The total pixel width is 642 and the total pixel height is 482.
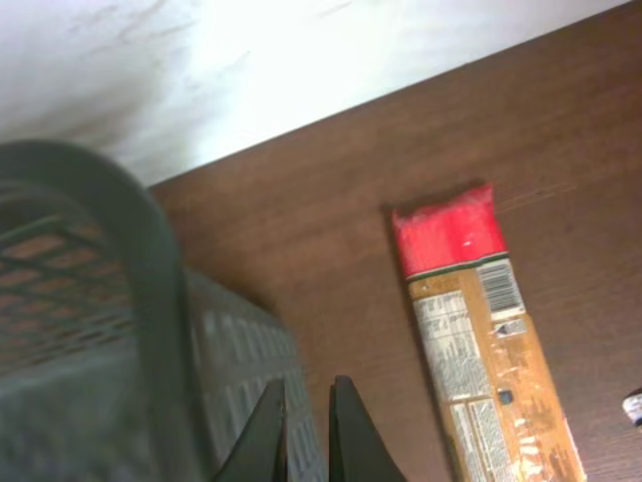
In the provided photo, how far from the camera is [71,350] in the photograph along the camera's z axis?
1.296 feet

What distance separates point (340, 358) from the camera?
38.7 cm

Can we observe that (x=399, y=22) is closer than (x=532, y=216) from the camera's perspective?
Yes

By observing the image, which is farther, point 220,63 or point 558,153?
point 558,153

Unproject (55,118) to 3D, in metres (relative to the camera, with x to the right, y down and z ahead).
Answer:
(-0.205, -0.094, 0.330)

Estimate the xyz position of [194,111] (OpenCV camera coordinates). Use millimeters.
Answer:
(-108, -111, 370)

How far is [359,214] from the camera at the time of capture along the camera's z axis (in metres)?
0.41

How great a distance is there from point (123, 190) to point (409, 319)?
0.942 feet

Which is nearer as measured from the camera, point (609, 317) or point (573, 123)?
point (609, 317)

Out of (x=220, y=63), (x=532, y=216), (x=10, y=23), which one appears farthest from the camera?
(x=532, y=216)

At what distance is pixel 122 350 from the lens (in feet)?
1.32

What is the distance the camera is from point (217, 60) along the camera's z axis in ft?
1.05

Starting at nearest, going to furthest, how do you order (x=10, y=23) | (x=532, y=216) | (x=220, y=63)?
(x=10, y=23), (x=220, y=63), (x=532, y=216)

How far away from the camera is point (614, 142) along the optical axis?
369 mm

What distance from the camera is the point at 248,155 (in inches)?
17.69

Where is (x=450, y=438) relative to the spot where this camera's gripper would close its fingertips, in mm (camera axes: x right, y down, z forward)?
(102, 119, 243)

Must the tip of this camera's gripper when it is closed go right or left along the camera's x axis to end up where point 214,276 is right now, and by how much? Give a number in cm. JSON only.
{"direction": "left", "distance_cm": 10.5}

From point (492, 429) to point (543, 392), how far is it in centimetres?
4.7

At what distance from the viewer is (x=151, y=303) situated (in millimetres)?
131

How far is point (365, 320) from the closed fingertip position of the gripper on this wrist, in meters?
0.30

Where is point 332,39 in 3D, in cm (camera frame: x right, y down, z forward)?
(0.9, -15.4, 33.1)

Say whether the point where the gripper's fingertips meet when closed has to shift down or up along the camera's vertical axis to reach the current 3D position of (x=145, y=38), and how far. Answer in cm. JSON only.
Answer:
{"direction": "up", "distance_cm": 16.8}

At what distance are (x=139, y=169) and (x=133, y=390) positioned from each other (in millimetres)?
214

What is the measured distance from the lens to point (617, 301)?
34.5cm

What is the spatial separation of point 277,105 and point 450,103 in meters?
0.16

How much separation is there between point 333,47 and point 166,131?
16.5 cm

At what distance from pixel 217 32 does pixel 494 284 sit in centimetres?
27.7
